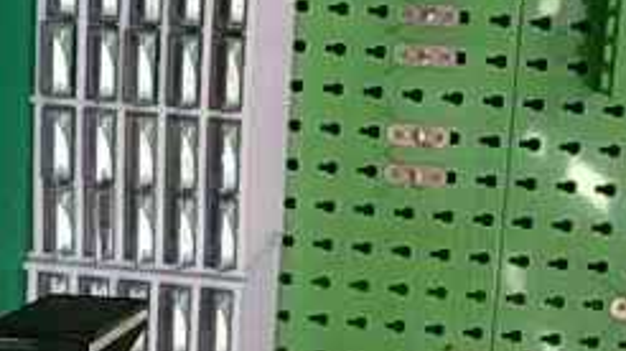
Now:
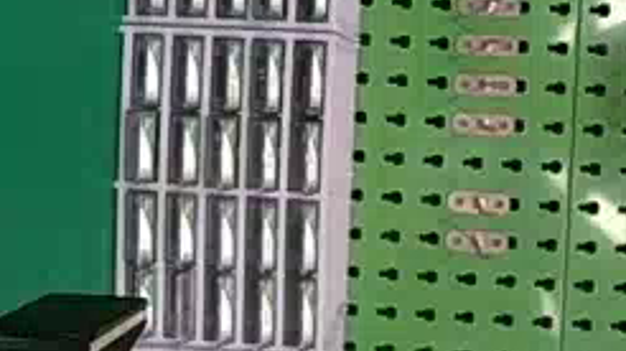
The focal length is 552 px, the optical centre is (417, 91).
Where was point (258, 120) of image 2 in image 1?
[178, 35]
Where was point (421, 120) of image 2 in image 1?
[360, 50]
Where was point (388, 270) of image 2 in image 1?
[324, 202]
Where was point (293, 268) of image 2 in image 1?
[213, 187]
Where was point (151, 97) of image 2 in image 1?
[67, 8]
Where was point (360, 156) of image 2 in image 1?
[298, 86]
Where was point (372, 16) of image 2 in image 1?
out of view
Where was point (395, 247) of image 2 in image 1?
[332, 180]
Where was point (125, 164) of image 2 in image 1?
[41, 77]
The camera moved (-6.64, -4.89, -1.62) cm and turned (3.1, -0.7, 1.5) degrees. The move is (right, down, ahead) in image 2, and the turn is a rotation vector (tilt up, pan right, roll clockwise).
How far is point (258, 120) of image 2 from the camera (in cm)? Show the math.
In image 1: (178, 35)
Lens distortion: small
With the camera's turn undone = (178, 35) rotated by (-3.1, 0.7, -1.5) degrees = (186, 71)
Shift in x = 186 - 258 = -72 px
Pixels from centre = 186 - 417 = -231 px
Depth = (focal length * move right - pixels from centre * move ahead) / shift = (552 * (-6.64) - (-231) * (-1.62)) / (-72) = (-3665.28 - 374.22) / (-72) = -4039.5 / (-72) = 56.1 cm
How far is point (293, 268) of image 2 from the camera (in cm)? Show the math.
In image 1: (213, 187)
Lens distortion: small
With the camera's turn undone = (213, 187) rotated by (-3.1, 0.7, -1.5) degrees = (221, 223)
Shift in x = 221 - 293 = -72 px
Pixels from centre = 221 - 417 = -196 px
Depth = (focal length * move right - pixels from centre * move ahead) / shift = (552 * (-6.64) - (-196) * (-1.62)) / (-72) = (-3665.28 - 317.52) / (-72) = -3982.8 / (-72) = 55.3 cm
